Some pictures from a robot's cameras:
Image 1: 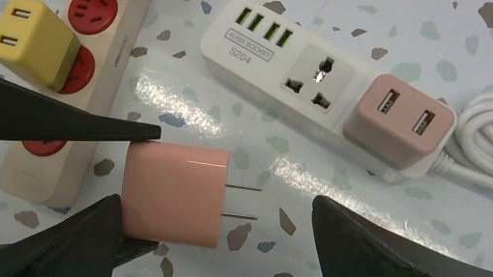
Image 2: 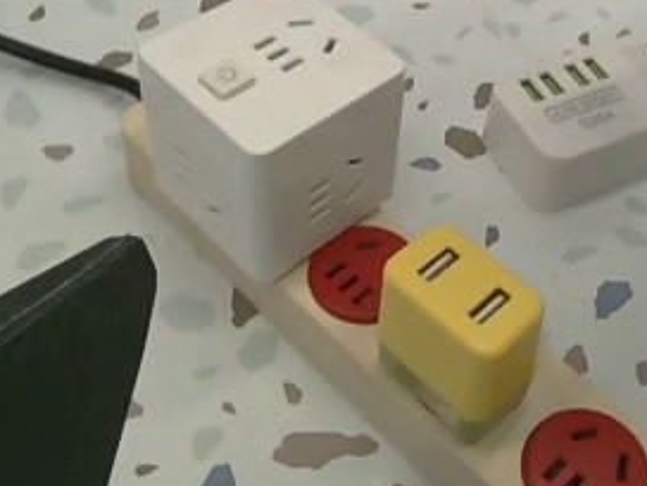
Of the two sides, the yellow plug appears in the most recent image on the right.
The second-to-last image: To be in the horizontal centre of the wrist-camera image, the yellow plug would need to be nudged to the right.
